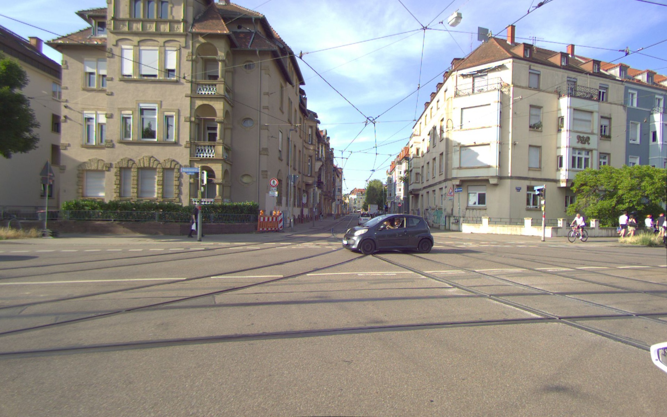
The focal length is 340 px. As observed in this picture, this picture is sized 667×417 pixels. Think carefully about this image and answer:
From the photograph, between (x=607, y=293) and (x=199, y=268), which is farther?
(x=199, y=268)

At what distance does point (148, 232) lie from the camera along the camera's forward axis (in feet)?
56.7

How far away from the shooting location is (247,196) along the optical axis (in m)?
24.6

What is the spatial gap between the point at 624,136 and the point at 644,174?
10863mm

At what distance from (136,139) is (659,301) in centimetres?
2573

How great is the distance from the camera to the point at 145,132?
2592 centimetres

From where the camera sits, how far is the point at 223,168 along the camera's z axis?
79.2 ft

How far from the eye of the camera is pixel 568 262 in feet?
35.3

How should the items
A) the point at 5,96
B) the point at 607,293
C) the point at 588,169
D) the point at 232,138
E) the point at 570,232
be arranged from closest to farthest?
the point at 607,293, the point at 5,96, the point at 570,232, the point at 232,138, the point at 588,169

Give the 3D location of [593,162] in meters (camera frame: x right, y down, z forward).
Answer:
(24.41, -4.43, 32.41)

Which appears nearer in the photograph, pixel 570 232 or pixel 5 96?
pixel 5 96

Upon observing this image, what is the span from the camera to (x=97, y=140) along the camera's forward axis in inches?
960

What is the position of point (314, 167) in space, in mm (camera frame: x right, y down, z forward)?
(-3158, -6313, 51420)

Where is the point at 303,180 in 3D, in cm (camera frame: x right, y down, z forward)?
(-407, -363, 4254)

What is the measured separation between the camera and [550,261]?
10773 millimetres

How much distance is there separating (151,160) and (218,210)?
6130 millimetres

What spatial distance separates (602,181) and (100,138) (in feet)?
124

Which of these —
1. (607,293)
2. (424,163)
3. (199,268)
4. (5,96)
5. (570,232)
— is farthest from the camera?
(424,163)

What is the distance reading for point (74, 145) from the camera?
24.4 m

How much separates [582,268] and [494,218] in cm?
2131

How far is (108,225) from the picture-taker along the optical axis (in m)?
18.5

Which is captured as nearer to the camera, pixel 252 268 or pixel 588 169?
pixel 252 268

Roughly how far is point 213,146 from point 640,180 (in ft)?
99.7
